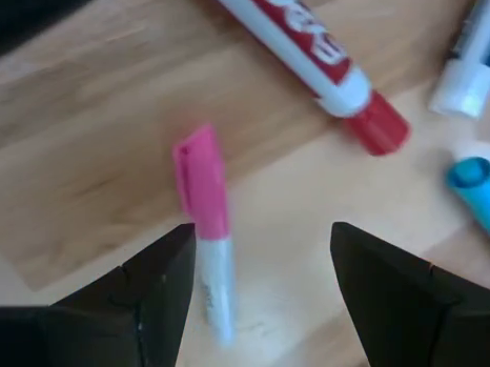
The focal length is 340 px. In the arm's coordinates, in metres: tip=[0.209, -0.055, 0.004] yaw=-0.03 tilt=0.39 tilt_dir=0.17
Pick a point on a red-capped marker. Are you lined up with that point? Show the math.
Red-capped marker: pixel (318, 45)
Going straight down, the gripper lands at: (230, 207)
Offset right in the image ≈ 0.017 m
Offset up in the image ≈ 0.060 m
Image right, in the arm's axes = (cos(yaw), sin(yaw)) = (cos(-0.03), sin(-0.03)) = (1.000, -0.030)
Image up, in the arm's axes = (-sin(yaw), cos(yaw)) = (0.030, 1.000)
Move = offset right × image right + offset up × image up = 0.017 × (1.000, -0.030) + 0.060 × (0.030, 1.000) = (0.019, 0.059) m
Target = tip + move = (0.209, -0.055) + (0.019, 0.059) = (0.228, 0.004) m
Distance to move = √(0.019² + 0.059²) = 0.062 m
Lined up (within 0.02 m)? 0.062 ≥ 0.02, so no
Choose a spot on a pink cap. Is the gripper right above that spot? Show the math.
Pink cap: pixel (204, 220)
Going straight down, the gripper lands at: (230, 207)
Offset right in the image ≈ -0.014 m
Offset up in the image ≈ 0.002 m
Image right, in the arm's axes = (cos(yaw), sin(yaw)) = (cos(-0.03), sin(-0.03)) = (1.000, -0.030)
Image up, in the arm's axes = (-sin(yaw), cos(yaw)) = (0.030, 1.000)
Move = offset right × image right + offset up × image up = -0.014 × (1.000, -0.030) + 0.002 × (0.030, 1.000) = (-0.014, 0.002) m
Target = tip + move = (0.209, -0.055) + (-0.014, 0.002) = (0.195, -0.053) m
Distance to move = √((-0.014)² + 0.002²) = 0.014 m
Lined up (within 0.02 m)? 0.014 < 0.02, so yes
